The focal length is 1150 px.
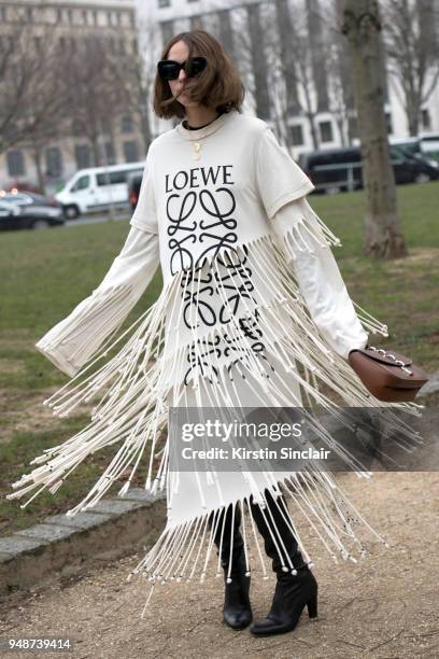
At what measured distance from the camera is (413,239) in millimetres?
15258

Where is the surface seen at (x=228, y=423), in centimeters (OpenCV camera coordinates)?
(3, 28, 343)

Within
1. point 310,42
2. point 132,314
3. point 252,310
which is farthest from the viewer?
point 310,42

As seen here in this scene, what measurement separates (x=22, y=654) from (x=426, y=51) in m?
49.9

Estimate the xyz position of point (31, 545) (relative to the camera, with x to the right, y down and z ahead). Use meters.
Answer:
(-0.75, 0.86, 4.58)

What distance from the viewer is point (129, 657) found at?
3.58 meters

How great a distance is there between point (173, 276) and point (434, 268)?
9.12 m

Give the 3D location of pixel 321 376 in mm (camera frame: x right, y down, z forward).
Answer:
(307, 141, 3475)

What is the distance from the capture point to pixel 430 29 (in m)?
50.3

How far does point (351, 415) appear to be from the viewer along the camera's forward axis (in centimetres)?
355

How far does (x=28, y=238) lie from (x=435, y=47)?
28151mm

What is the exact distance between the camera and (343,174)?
1587 inches

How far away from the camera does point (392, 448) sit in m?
3.67

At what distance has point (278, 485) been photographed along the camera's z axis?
346 cm

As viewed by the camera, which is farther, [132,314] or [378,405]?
[132,314]

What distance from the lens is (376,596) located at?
381cm

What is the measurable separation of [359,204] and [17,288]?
39.8ft

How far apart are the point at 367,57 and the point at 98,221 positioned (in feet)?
83.9

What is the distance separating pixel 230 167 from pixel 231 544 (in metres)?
1.15

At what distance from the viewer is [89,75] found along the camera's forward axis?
49.8 metres

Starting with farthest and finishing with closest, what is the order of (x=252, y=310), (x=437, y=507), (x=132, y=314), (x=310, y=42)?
1. (x=310, y=42)
2. (x=132, y=314)
3. (x=437, y=507)
4. (x=252, y=310)

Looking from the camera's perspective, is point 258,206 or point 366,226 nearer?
point 258,206
